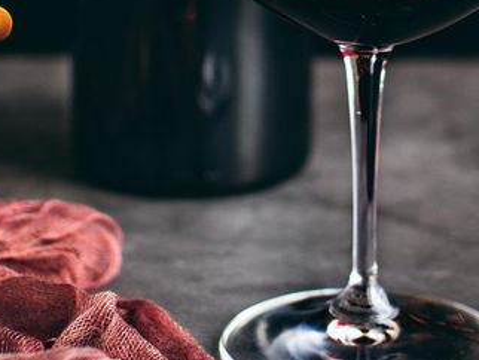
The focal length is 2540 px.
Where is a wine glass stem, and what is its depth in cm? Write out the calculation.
Pixel: (363, 284)
Edges: (363, 49), (363, 341)
Span in the image = 341 - 49 = 292 px
Real span ≈ 8.4 cm
Distance = focal length * real span / span in the image = 2540 * 8.4 / 292 = 73.1 cm
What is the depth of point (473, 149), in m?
0.910
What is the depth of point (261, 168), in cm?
86.1
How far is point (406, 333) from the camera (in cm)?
73.2
